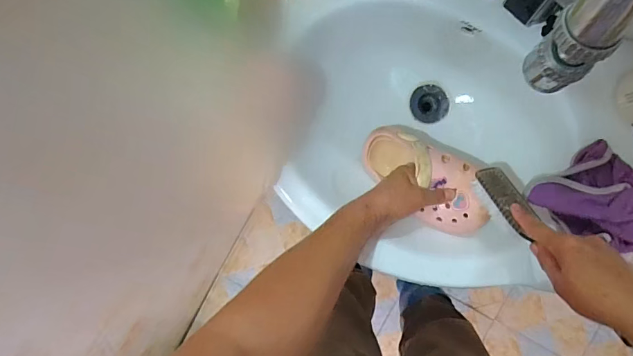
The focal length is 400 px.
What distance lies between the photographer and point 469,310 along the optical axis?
122.4cm

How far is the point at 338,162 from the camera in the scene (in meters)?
0.606

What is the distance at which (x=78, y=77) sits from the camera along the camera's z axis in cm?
53.1

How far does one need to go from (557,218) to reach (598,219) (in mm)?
47

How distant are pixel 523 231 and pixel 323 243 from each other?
218mm

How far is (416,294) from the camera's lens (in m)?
1.058

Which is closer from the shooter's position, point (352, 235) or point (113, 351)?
point (352, 235)

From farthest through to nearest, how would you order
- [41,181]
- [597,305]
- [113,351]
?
[113,351], [41,181], [597,305]

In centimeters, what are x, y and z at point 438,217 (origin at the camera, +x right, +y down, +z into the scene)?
(16.1, 5.2, 51.3)

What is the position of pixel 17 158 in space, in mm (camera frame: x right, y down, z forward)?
(-305, -22, 472)

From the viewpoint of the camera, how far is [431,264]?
51.2 centimetres

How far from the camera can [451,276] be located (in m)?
0.506

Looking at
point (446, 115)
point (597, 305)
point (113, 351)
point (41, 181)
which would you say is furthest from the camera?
point (113, 351)

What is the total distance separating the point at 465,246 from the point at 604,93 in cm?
25.2

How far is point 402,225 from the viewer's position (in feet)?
1.690

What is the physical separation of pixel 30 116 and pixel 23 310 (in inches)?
9.42

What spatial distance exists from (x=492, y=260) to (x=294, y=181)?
0.270 meters

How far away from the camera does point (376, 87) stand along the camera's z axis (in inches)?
23.91

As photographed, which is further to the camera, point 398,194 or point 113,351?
point 113,351

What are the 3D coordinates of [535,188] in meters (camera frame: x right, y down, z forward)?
(0.271, 0.013, 0.467)

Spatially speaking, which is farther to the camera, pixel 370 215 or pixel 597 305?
pixel 370 215

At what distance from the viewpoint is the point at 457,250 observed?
0.507 m

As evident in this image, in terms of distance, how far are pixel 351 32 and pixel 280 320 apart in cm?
39.1
